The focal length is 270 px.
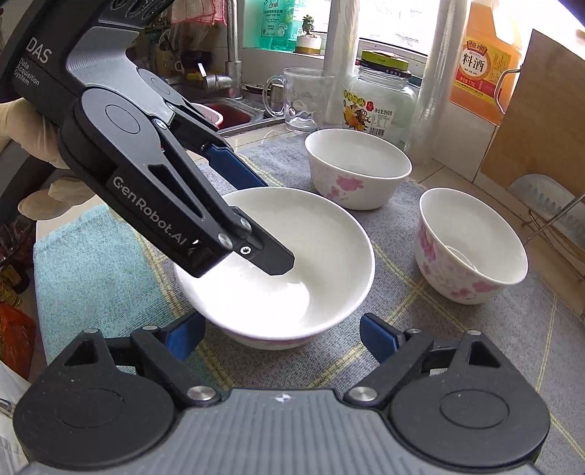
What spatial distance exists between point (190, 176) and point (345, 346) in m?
0.136

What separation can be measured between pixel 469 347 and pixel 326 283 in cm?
9.9

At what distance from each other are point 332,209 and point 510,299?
8.12 inches

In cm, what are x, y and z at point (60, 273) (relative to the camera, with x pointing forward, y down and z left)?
(17.4, 2.9, 20.3)

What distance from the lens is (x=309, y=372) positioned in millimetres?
149

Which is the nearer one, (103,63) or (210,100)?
(103,63)

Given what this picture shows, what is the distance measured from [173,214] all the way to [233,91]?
0.570 m

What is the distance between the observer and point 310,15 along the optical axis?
0.490 m

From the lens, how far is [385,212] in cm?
26.5

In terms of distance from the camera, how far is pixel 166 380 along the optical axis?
5.7 centimetres

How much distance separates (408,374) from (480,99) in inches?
16.92

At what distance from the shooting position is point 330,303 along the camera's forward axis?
153mm

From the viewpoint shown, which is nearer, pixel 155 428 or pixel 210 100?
pixel 155 428

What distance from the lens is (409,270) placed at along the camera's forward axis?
0.218 metres

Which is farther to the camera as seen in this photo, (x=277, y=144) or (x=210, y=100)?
(x=210, y=100)

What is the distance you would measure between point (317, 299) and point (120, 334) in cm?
13.2

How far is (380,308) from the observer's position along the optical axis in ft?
0.615

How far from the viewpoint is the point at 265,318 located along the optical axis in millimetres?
149

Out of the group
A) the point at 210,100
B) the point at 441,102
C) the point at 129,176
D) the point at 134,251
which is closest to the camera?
the point at 129,176

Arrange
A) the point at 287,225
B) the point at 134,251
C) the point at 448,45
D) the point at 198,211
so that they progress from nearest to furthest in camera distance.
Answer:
1. the point at 198,211
2. the point at 287,225
3. the point at 134,251
4. the point at 448,45

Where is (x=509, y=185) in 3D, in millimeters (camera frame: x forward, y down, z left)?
(252, -67, -265)

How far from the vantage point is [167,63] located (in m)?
0.809

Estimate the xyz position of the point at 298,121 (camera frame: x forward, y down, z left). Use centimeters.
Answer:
(40.3, -18.1, -1.0)
